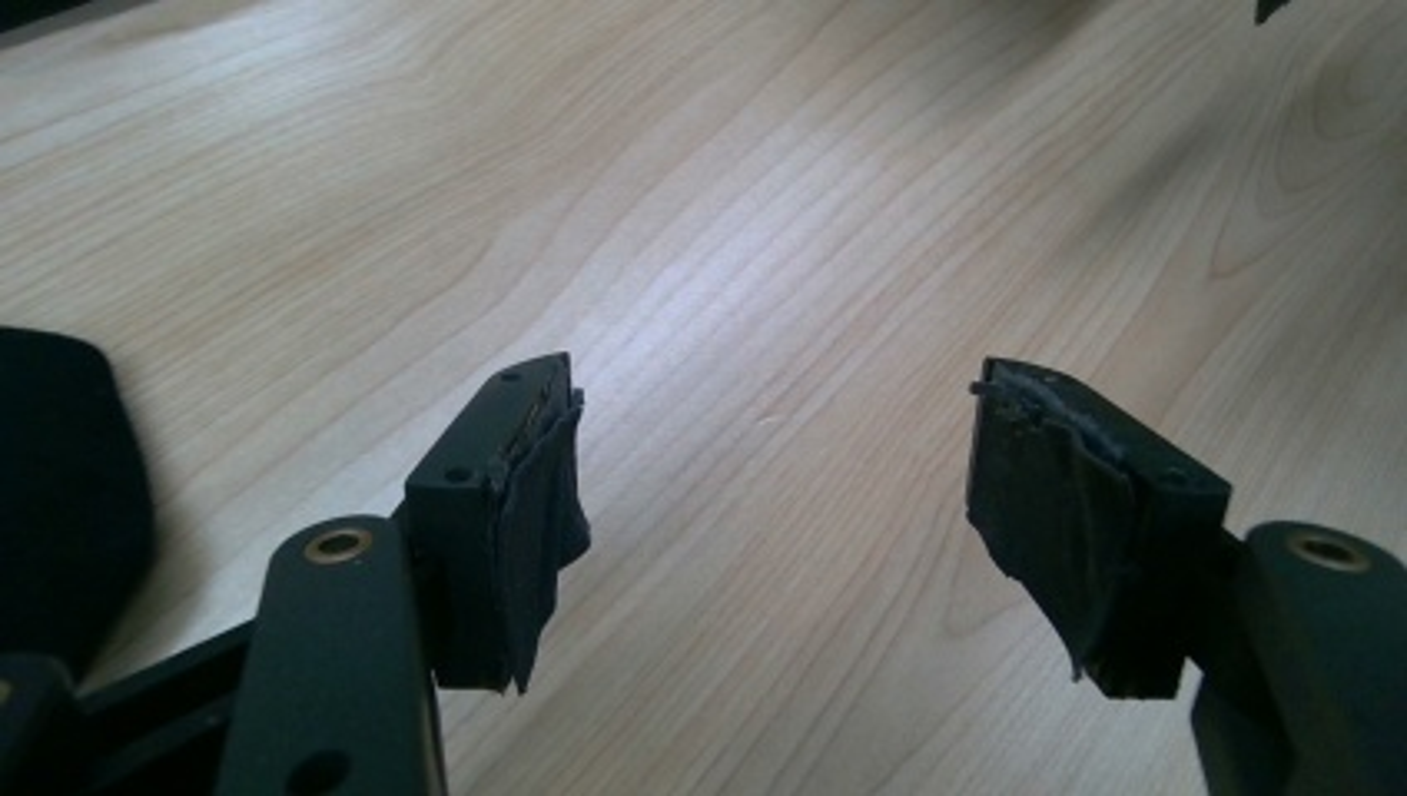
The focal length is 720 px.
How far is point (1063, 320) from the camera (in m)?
0.18
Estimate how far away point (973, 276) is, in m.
0.18
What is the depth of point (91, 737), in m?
0.06
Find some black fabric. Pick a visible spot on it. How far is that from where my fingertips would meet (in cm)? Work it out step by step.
Where the fingertips would meet: at (765, 446), depth ≈ 11.4 cm
Black fabric: at (74, 495), depth ≈ 12.9 cm
Forward = object depth − fingertip depth = 12.9 − 11.4 = 1.5 cm
Right of the fingertips ≈ -12.3 cm
Down from the fingertips ≈ 1.0 cm
Total distance = √(forward² + right² + down²) = √(1.5² + (-12.3)² + 1.0²) = 12.4 cm
